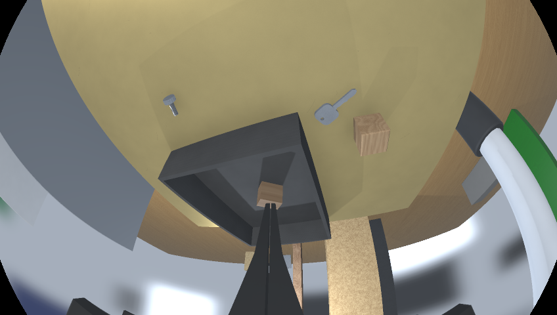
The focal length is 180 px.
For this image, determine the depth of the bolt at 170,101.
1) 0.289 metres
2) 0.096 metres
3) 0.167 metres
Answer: 3
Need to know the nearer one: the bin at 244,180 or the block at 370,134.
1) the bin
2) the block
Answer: 2
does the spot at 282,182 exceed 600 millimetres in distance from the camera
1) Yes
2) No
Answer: 2
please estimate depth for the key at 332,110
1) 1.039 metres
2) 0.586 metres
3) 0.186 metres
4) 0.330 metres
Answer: 3
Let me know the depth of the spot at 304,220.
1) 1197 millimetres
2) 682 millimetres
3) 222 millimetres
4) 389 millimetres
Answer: 4
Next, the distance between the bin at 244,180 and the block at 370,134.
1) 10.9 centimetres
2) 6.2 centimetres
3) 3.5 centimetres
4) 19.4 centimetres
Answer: 4
